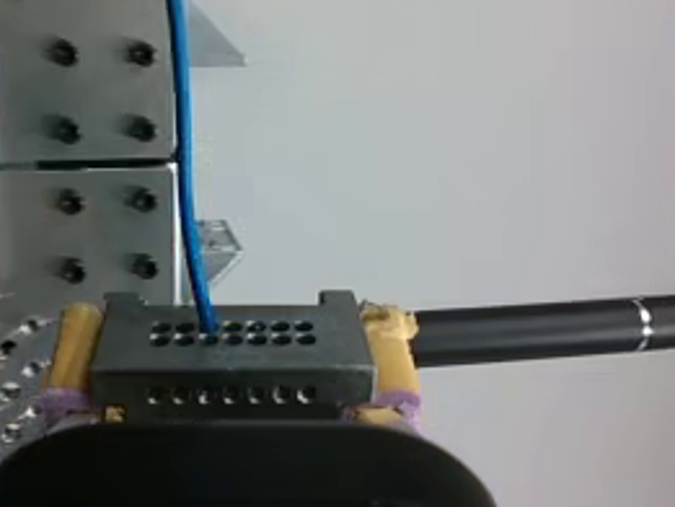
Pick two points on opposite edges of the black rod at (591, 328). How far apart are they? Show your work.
True size ≈ 2.7 cm
Opposite edges: (589, 302), (593, 353)
Size in the image = sqrt((593 - 589)^2 + (353 - 302)^2) = 51 px
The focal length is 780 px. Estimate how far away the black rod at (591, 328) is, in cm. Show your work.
Depth = focal length * true size / size in the image = 780 * 2.7 / 51 = 41.3 cm
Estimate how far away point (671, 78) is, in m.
0.39
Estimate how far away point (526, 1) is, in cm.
36.2
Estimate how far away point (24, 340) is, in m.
0.33
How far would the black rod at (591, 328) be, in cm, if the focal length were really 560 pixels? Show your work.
Depth = focal length * true size / size in the image = 560 * 2.7 / 51 = 29.6 cm
